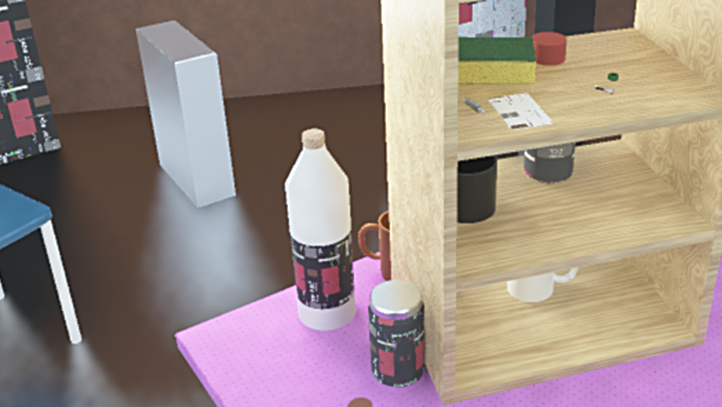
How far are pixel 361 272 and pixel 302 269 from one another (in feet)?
0.610

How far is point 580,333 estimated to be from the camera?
1308 millimetres

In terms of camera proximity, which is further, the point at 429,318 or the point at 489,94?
the point at 429,318

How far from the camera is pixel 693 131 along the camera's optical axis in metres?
1.191

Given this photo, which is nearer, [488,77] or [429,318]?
[488,77]

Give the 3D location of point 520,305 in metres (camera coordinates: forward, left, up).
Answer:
(1.369, -0.244, -0.156)

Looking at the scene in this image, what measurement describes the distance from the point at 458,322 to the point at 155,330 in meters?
1.675

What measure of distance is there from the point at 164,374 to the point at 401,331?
1.607m

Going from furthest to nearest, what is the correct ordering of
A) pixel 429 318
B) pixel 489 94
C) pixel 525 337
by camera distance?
pixel 525 337 → pixel 429 318 → pixel 489 94

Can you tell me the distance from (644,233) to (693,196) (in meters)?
0.104

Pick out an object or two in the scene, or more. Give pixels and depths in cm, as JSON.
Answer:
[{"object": "bottle", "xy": [321, 236], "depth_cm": 127.9}, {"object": "card", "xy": [520, 111], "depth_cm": 108.6}, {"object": "sponge", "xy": [496, 61], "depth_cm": 113.7}]

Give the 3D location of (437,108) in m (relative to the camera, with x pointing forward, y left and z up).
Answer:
(1.010, -0.087, 0.108)

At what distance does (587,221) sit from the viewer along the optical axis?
3.985ft

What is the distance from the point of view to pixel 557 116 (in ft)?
3.516

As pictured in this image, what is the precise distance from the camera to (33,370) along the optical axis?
106.33 inches

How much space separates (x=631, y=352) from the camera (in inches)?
49.90

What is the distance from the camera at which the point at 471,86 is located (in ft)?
3.783

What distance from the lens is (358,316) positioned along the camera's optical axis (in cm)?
139.4
